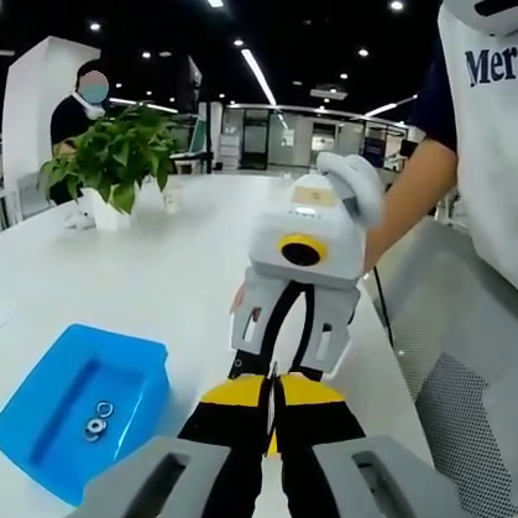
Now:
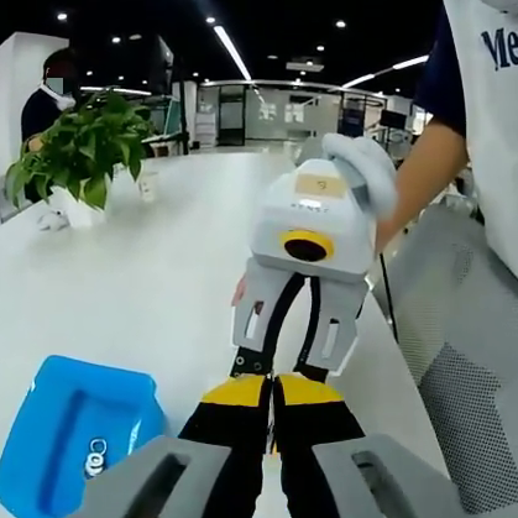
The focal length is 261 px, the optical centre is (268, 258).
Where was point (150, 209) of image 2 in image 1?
[172, 219]
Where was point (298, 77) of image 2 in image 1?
[322, 104]
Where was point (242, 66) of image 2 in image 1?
[268, 90]
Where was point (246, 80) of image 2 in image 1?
[271, 105]
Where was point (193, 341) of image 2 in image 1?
[204, 332]
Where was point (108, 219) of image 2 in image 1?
[132, 224]
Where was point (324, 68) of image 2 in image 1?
[347, 96]
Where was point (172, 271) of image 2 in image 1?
[190, 273]
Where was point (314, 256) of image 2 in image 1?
moved
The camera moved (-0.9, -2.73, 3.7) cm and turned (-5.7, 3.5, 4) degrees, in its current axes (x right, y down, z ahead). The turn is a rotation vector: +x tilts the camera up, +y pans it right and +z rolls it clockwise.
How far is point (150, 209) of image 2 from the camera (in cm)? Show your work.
Same point in image 1: (172, 219)
Lens distortion: too large to triangulate
Depth by eye ≈ 66.3 cm
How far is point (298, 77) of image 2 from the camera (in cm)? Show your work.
Same point in image 1: (322, 104)
Lens distortion: too large to triangulate
Depth by eye ≈ 499.8 cm
